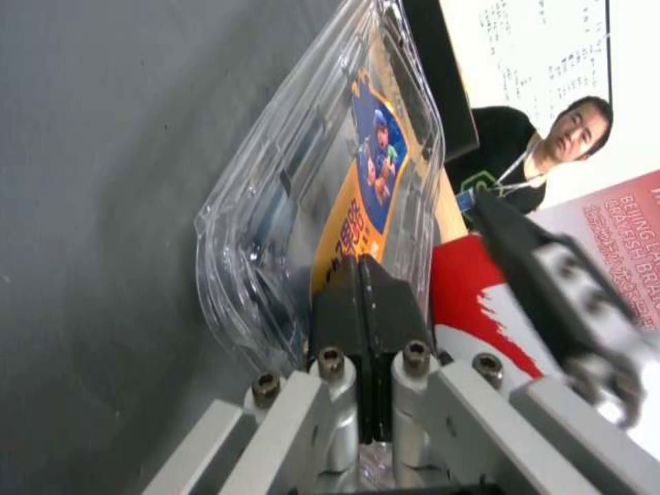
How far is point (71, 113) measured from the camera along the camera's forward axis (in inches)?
3.19

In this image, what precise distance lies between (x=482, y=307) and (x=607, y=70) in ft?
9.081

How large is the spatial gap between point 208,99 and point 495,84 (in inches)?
108.31

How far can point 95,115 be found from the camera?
86 millimetres

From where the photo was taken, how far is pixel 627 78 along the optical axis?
222.0 centimetres

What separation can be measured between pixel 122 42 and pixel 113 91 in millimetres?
14

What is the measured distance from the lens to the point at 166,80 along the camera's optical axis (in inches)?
4.30

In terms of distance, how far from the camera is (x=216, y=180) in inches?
4.80

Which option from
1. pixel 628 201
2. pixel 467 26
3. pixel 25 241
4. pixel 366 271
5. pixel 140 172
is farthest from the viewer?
pixel 467 26

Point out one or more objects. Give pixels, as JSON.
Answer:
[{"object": "lid", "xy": [344, 172]}]

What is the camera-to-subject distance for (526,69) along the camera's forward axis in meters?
2.317

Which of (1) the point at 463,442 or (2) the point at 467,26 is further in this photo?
(2) the point at 467,26

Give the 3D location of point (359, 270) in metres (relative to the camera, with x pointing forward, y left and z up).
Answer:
(0.144, -0.013, -0.006)

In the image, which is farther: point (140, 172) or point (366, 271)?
point (366, 271)

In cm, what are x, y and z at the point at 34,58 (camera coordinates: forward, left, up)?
(7.6, 6.8, 3.3)

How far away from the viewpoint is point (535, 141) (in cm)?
168.1

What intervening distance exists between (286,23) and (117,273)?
0.515 feet

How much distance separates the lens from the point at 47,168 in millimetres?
74
